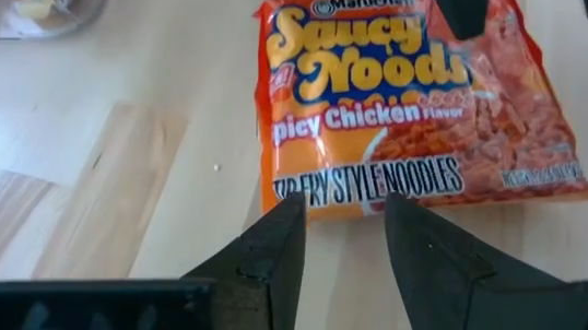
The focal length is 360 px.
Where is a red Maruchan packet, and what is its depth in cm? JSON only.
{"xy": [406, 110], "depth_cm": 14.1}
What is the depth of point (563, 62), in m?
0.19
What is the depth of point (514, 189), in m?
0.13
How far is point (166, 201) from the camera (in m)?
0.17
